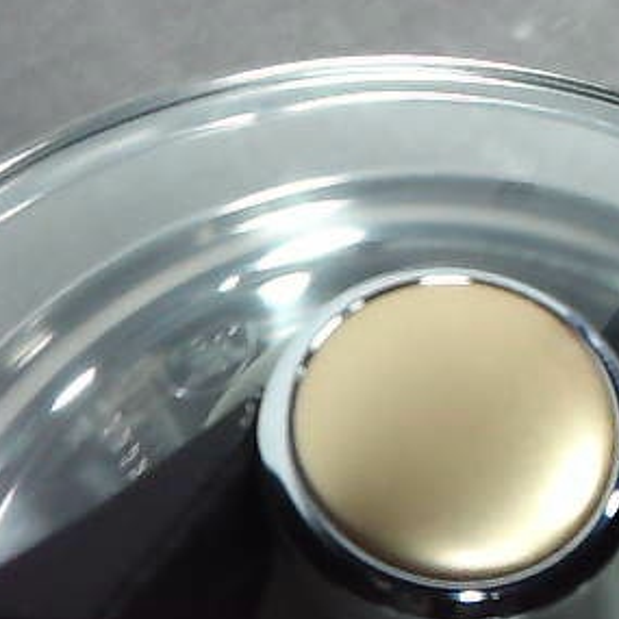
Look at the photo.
**Question:** How wide is the tan knob where the fingers would close on it? Roughly is fine.
**Answer:** About 3 cm.

